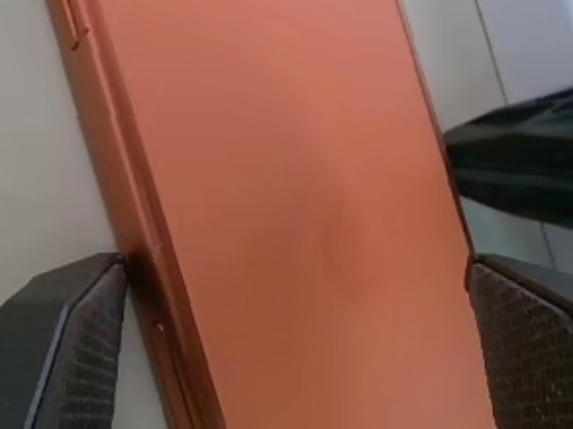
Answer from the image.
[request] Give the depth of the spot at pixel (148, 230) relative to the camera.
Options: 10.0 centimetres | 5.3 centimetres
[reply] 10.0 centimetres
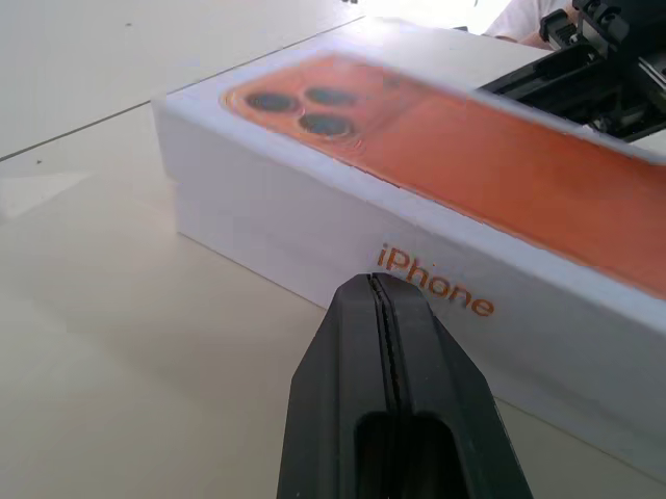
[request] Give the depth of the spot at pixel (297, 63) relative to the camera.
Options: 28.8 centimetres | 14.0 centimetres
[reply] 14.0 centimetres
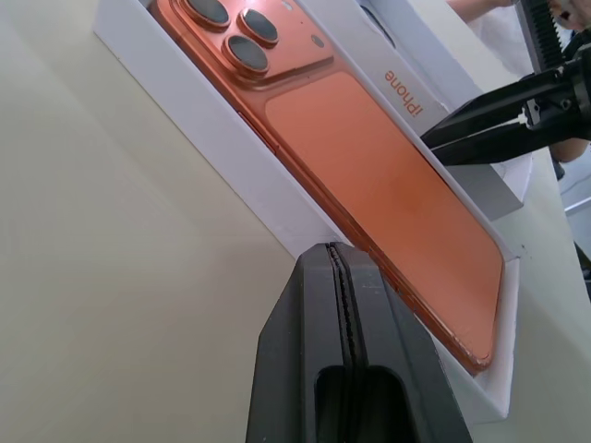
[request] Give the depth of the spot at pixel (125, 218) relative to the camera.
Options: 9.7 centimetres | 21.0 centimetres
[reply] 9.7 centimetres
